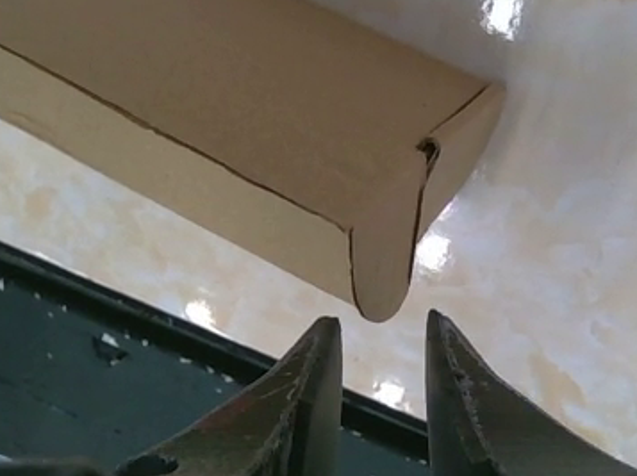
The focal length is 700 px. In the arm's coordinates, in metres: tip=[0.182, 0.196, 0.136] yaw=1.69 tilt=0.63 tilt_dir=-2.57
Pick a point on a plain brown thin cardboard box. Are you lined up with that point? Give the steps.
Plain brown thin cardboard box: at (297, 132)
Where the gripper would land, going straight down: (489, 186)
Error right in the image ≈ -0.025 m
Error up in the image ≈ 0.038 m
Image right, in the arm's axes = (cos(yaw), sin(yaw)) = (cos(1.69), sin(1.69)) = (-0.119, 0.993)
Image up, in the arm's axes = (-sin(yaw), cos(yaw)) = (-0.993, -0.119)
Move = error right × image right + error up × image up = -0.025 × (-0.119, 0.993) + 0.038 × (-0.993, -0.119) = (-0.035, -0.029) m
Goal = tip + move = (0.182, 0.196) + (-0.035, -0.029) = (0.147, 0.167) m
Distance to move = √((-0.035)² + (-0.029)²) = 0.045 m
Lined up (within 0.02 m)? 0.045 ≥ 0.02, so no
